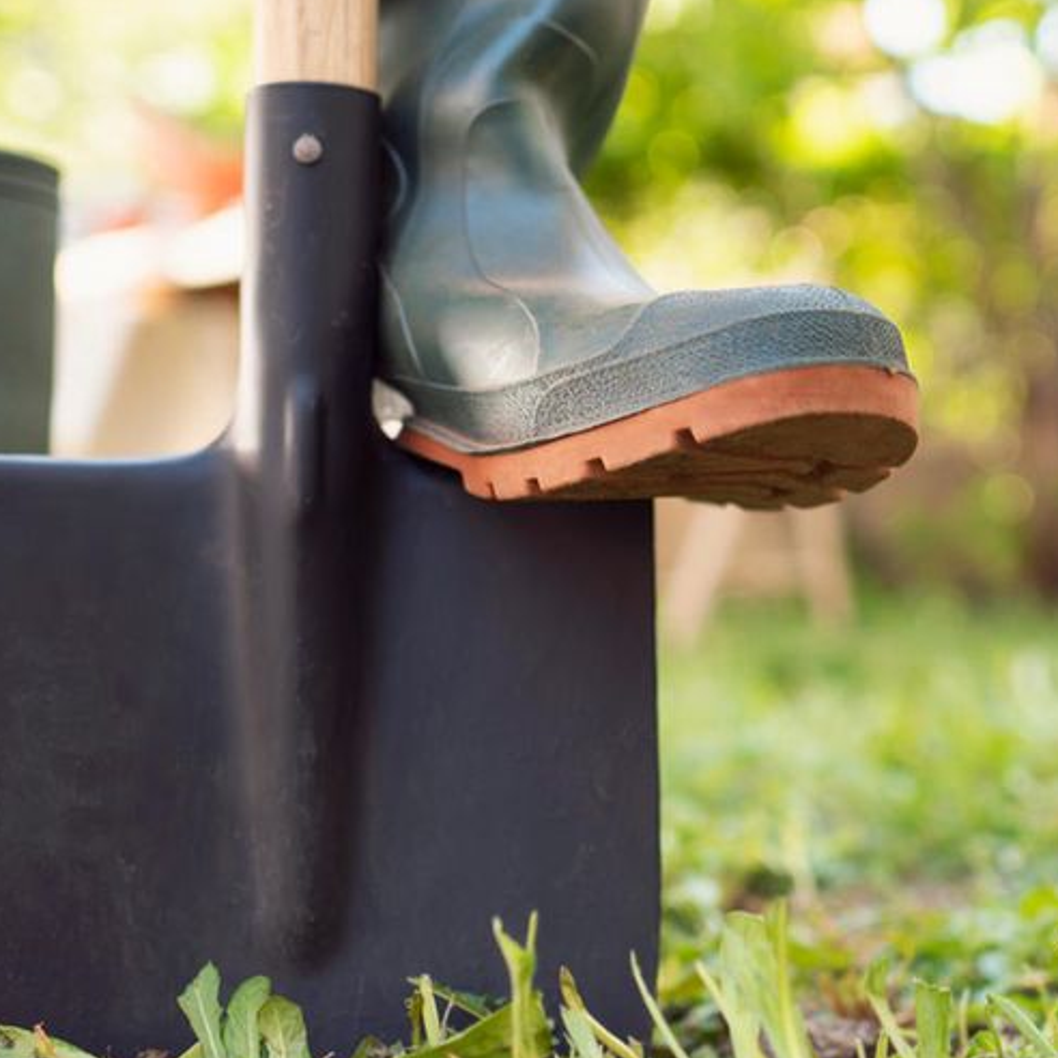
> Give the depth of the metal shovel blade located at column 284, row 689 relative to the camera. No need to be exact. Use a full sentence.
From the lens, the metal shovel blade located at column 284, row 689 is about 86 cm away.
